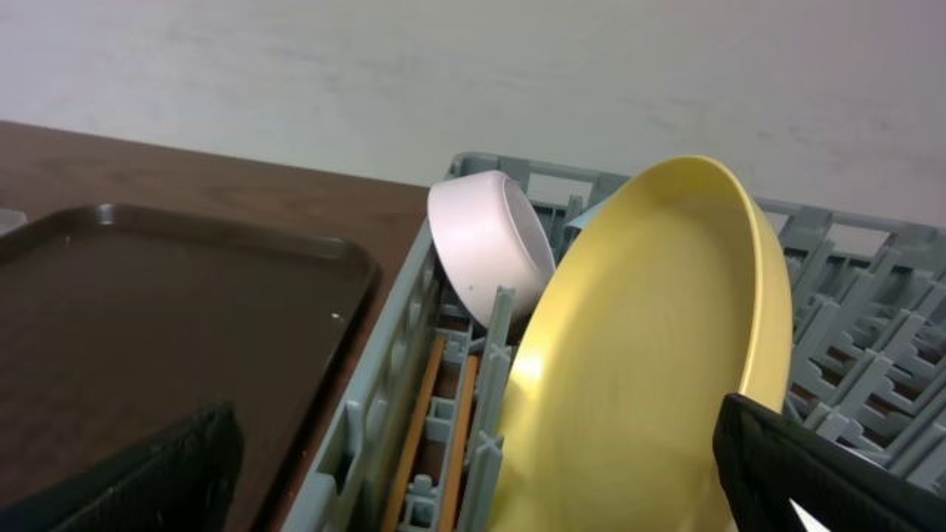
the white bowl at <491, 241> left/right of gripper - Right.
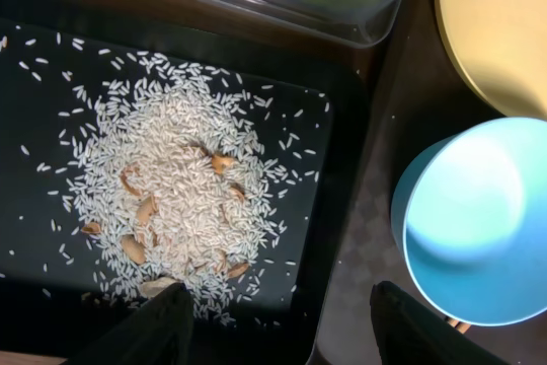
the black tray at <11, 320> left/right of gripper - Left.
